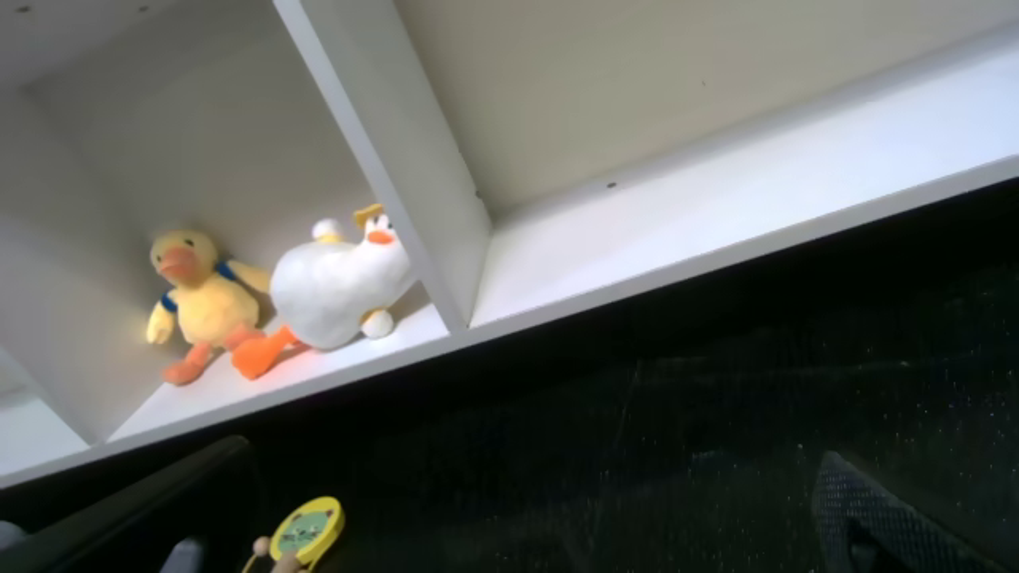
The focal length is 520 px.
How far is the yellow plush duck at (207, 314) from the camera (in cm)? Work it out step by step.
Physical size ≈ 11.3 cm
Edges: (205, 368), (210, 239)
Size in pixels = √((210 - 205)² + (368 - 239)²) = 129 px
Depth = focal length · physical size / size in pixels = 520 · 11.3 / 129 = 45.6 cm
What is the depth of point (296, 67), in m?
0.40
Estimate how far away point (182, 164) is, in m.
0.44
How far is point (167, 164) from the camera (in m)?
0.45
